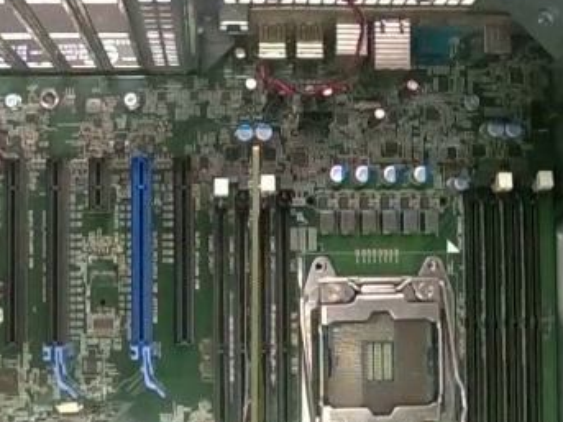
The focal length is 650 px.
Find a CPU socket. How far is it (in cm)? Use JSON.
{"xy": [381, 371], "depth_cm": 31.6}
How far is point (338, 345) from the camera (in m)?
0.32
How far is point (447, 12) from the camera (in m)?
0.29
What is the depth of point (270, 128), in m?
0.32
